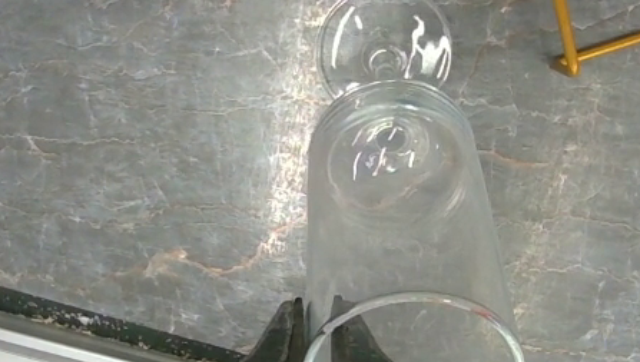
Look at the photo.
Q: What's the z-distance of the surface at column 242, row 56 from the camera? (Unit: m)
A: Around 0.359 metres
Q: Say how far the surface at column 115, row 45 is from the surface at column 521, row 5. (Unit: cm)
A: Around 22.7 centimetres
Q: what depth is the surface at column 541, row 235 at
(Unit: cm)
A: Around 36.8 centimetres
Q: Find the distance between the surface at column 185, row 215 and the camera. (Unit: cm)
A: Around 39.6 centimetres
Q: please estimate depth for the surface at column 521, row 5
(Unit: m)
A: Around 0.330 metres
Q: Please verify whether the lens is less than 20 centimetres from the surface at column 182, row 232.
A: No
